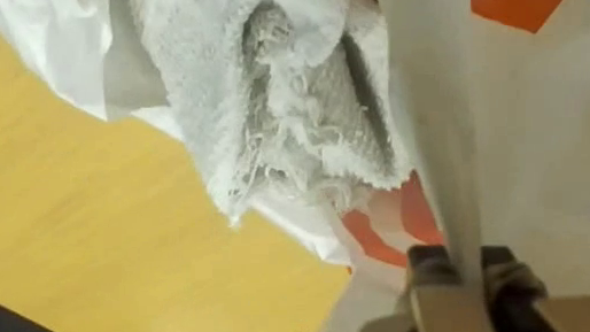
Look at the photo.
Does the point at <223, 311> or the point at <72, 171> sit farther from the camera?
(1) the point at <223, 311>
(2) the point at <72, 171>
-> 1
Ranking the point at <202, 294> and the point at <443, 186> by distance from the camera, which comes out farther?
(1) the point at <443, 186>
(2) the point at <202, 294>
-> 2
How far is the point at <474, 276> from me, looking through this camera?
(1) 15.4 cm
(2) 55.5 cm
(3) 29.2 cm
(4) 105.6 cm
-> 1
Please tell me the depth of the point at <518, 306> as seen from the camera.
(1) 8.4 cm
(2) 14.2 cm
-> 2
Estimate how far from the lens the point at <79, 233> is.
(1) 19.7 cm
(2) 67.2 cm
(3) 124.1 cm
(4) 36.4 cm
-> 2
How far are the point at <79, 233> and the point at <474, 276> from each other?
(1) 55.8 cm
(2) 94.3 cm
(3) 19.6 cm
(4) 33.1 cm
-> 1
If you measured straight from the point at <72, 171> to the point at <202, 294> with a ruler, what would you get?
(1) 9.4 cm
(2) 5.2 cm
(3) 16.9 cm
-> 3
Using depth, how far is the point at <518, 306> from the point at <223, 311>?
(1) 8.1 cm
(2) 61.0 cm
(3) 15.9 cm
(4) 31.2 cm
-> 2
